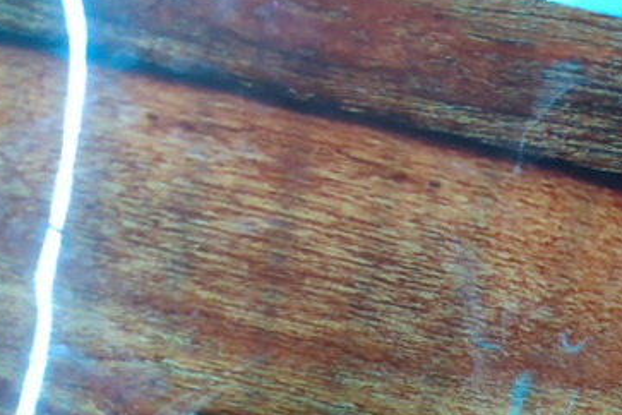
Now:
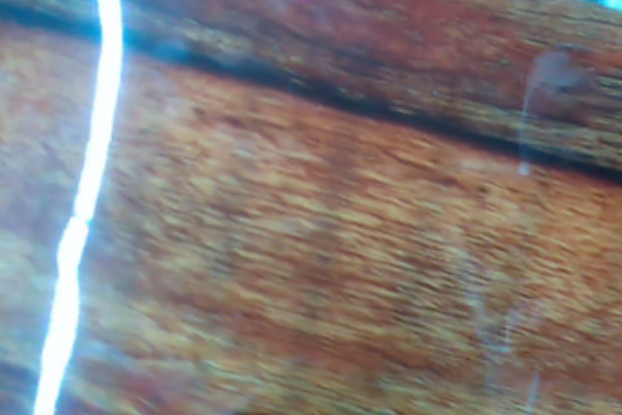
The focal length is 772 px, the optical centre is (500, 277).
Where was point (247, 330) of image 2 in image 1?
[206, 329]
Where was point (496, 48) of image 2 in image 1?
[442, 45]
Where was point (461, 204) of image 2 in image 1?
[413, 199]
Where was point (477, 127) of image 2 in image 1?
[425, 122]
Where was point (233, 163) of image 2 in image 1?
[188, 167]
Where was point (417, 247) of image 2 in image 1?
[372, 243]
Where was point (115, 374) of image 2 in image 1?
[78, 376]
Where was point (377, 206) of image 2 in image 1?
[332, 204]
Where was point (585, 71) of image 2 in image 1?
[528, 64]
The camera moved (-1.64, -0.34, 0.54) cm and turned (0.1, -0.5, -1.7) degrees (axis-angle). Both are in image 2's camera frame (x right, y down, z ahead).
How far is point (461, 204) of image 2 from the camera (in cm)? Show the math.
Match in image 1: (413, 199)
Lens distortion: small
Without the rotation = (413, 199) rotated by (-0.1, 0.5, 1.7) degrees = (422, 198)
Disparity in x = 422 - 461 = -39 px
Pixels from centre = 422 - 500 = -78 px
Depth = (focal length × move right - pixels from centre × move ahead) / disparity = (772 × (-1.64) - (-78) × 0.54) / (-39) = (-1266.08 - (-42.12)) / (-39) = -1223.96 / (-39) = 31.4 cm
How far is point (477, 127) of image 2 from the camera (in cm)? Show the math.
Match in image 1: (425, 122)
Lens distortion: small
Without the rotation = (425, 122) rotated by (-0.1, 0.5, 1.7) degrees = (436, 121)
Disparity in x = 436 - 477 = -41 px
Pixels from centre = 436 - 500 = -64 px
Depth = (focal length × move right - pixels from centre × move ahead) / disparity = (772 × (-1.64) - (-64) × 0.54) / (-41) = (-1266.08 - (-34.56)) / (-41) = -1231.52 / (-41) = 30.0 cm
